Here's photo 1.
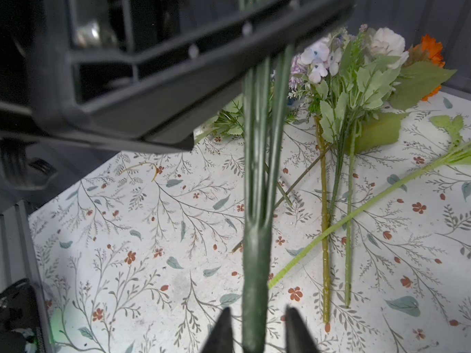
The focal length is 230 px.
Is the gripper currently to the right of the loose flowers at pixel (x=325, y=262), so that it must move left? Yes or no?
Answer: no
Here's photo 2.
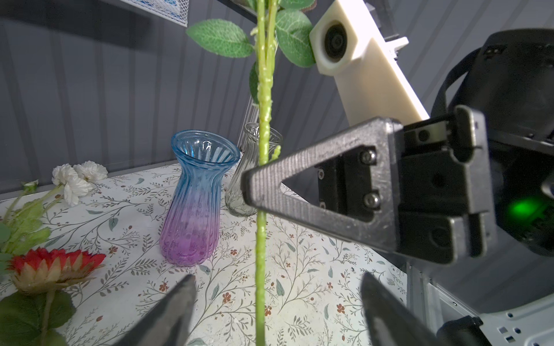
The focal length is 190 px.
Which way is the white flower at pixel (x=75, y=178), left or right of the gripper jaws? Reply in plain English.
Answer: Measured against the claw, the white flower at pixel (x=75, y=178) lies left.
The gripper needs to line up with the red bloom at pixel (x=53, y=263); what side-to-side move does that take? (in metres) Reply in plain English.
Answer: The TCP must translate sideways to align with the red bloom at pixel (x=53, y=263), by 0.282 meters to the left.
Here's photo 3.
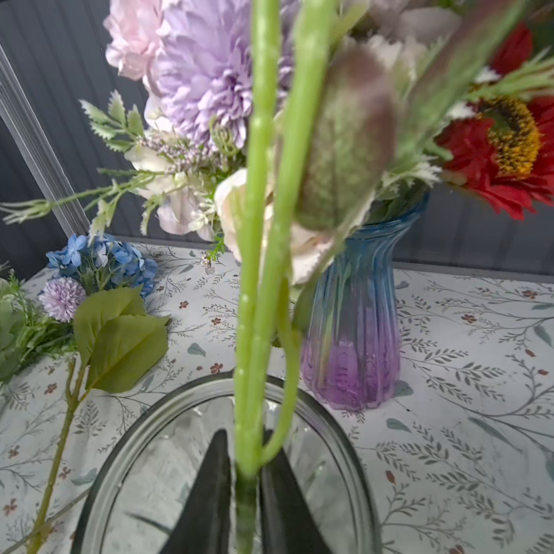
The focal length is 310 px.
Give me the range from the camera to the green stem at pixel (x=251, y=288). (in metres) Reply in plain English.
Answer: Relative to the camera, the green stem at pixel (x=251, y=288) sits at a depth of 0.075 meters.
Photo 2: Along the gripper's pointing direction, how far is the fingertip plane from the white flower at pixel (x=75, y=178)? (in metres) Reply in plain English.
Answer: The approach-axis offset between the TCP and the white flower at pixel (x=75, y=178) is 0.247 meters.
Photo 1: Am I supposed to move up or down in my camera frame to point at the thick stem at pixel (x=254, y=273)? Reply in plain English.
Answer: The gripper, to aim squarely at the thick stem at pixel (x=254, y=273), must move in the image up.
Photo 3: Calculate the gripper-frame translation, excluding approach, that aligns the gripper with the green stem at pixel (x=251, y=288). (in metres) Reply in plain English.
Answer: The end effector points straight at the green stem at pixel (x=251, y=288) after shifting 0.002 meters to the right and 0.050 meters up.
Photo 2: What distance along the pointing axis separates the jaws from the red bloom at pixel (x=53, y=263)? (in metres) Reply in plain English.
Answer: The gripper's remaining advance to be level with the red bloom at pixel (x=53, y=263) is 0.114 meters.
